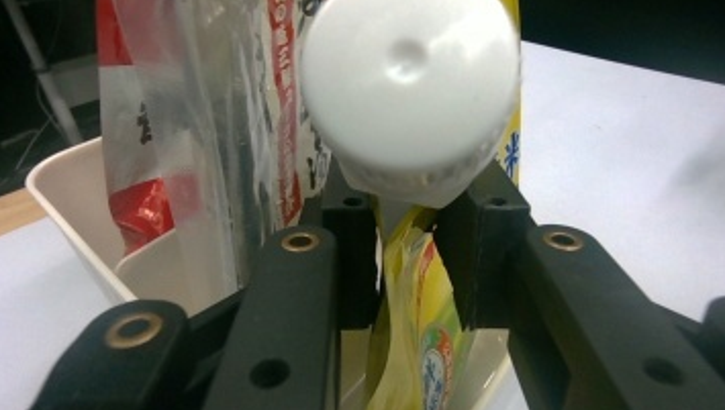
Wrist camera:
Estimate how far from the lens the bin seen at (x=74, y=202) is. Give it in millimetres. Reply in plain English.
From the viewpoint of this photo, the bin seen at (x=74, y=202) is 249 millimetres away.
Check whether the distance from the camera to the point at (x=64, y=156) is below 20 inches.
Yes.
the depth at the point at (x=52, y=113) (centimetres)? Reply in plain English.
From the viewpoint of this photo, the point at (x=52, y=113) is 149.5 centimetres away.
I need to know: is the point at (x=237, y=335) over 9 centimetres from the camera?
No.
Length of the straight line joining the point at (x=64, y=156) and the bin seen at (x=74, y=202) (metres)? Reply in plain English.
From the point at (x=64, y=156) to the bin seen at (x=74, y=202) it is 0.026 metres.
